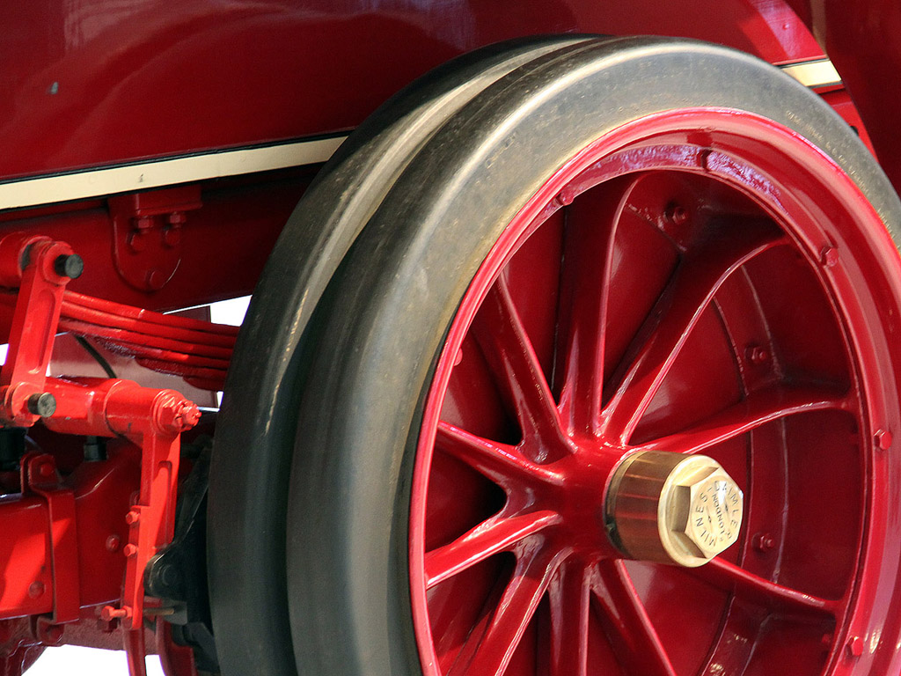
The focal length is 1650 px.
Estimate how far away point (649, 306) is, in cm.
217.1
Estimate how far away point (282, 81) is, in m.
1.963
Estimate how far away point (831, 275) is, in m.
2.062
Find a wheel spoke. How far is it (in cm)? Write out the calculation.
Position in the image: (585, 310)
Edges: (577, 430), (594, 198)
Size in the image = sqrt((594 - 577)^2 + (430 - 198)^2) = 233 px
True size ≈ 27.9 cm
Distance = focal length * true size / size in the image = 1650 * 27.9 / 233 = 197.6 cm
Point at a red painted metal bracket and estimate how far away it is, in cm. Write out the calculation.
Position in the image: (156, 468)
Edges: (118, 380), (140, 626)
Size in the image = sqrt((140 - 118)^2 + (626 - 380)^2) = 247 px
True size ≈ 26.2 cm
Distance = focal length * true size / size in the image = 1650 * 26.2 / 247 = 175.0 cm
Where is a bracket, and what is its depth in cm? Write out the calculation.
Position in the image: (150, 233)
Edges: (130, 285), (167, 188)
Size in the image = sqrt((167 - 130)^2 + (285 - 188)^2) = 104 px
True size ≈ 12.2 cm
Distance = focal length * true size / size in the image = 1650 * 12.2 / 104 = 193.6 cm
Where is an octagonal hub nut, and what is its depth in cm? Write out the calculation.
Position in the image: (672, 509)
Edges: (605, 501), (741, 516)
Size in the image = sqrt((741 - 605)^2 + (516 - 501)^2) = 137 px
True size ≈ 15.3 cm
Distance = focal length * true size / size in the image = 1650 * 15.3 / 137 = 184.3 cm
